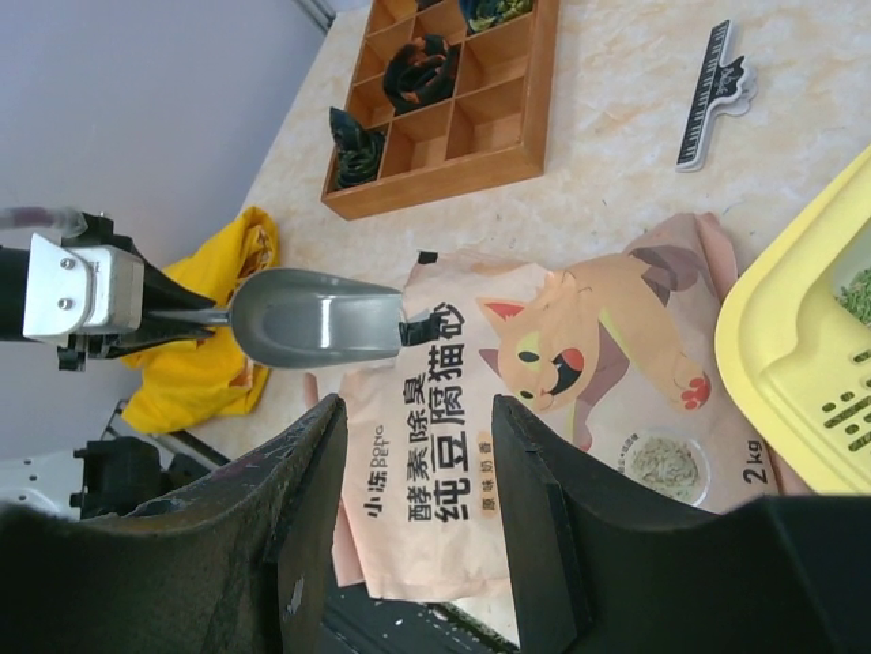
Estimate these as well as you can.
**Is the claim 'the litter box at pixel (794, 354) is not on the left side of the photo' correct?
A. no
B. yes**
B.

**Moving the litter box at pixel (794, 354) which way, right or left, would make it less off-centre in the picture?
A. left
B. right**
A.

